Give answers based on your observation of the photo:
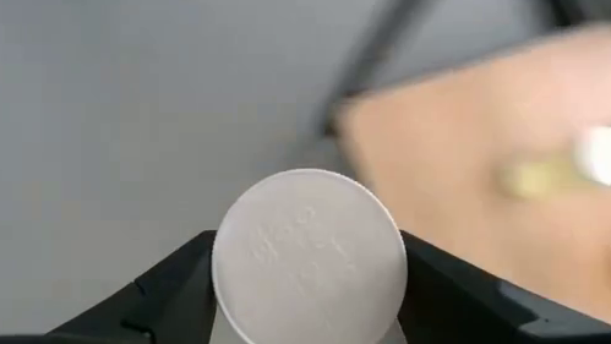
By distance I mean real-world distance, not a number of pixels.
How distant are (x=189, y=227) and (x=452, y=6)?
245 mm

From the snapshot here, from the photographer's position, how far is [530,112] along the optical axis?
244 mm

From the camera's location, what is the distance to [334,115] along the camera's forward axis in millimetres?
272

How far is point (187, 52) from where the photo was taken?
26.4 centimetres

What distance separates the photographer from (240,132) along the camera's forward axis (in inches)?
10.24

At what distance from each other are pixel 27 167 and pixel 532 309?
0.271 m

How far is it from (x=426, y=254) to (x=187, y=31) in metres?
0.237

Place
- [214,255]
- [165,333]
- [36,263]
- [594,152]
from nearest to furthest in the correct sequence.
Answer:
[165,333] → [214,255] → [594,152] → [36,263]

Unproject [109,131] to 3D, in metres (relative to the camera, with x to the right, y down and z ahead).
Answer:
(-0.126, -0.026, 0.247)

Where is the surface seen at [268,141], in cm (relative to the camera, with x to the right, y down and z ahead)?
(-2.5, -2.0, 26.2)

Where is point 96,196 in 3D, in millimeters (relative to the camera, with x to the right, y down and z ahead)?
(-131, 15, 238)

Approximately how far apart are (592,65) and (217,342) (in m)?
0.284

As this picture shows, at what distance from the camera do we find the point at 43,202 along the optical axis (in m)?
0.232

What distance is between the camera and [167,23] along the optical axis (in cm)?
26.6

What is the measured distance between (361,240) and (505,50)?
0.266m

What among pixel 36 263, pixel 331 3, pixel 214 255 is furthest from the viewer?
pixel 331 3

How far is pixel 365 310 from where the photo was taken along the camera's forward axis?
9.3 cm

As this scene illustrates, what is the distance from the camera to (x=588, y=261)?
23.2 centimetres

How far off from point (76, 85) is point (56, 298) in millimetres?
135

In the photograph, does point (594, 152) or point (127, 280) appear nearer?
point (594, 152)

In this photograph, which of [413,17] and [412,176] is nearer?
[412,176]

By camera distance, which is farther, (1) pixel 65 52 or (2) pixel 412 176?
(1) pixel 65 52

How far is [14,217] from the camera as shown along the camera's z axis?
228mm
